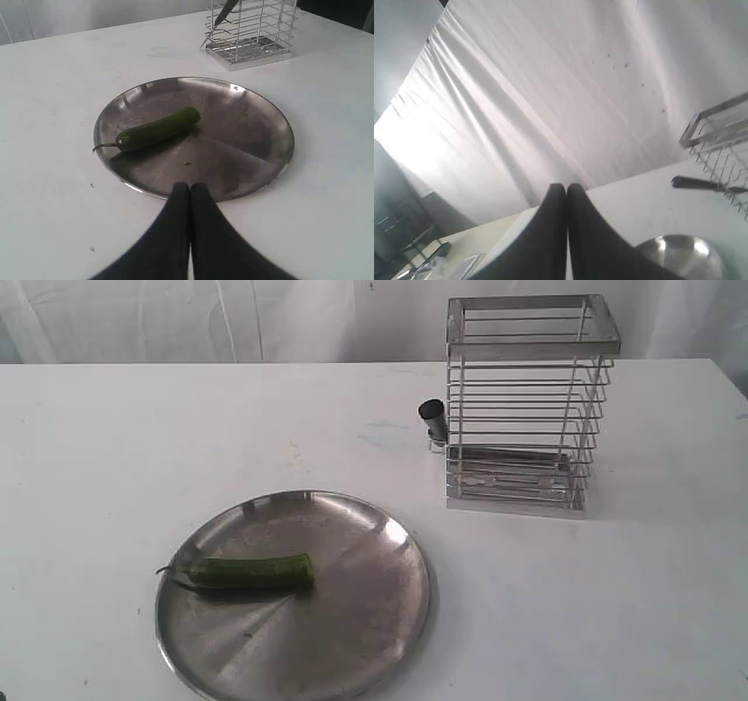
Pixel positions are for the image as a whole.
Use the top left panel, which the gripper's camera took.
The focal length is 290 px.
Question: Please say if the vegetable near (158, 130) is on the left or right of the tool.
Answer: Left

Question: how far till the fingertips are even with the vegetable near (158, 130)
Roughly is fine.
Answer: 236 millimetres

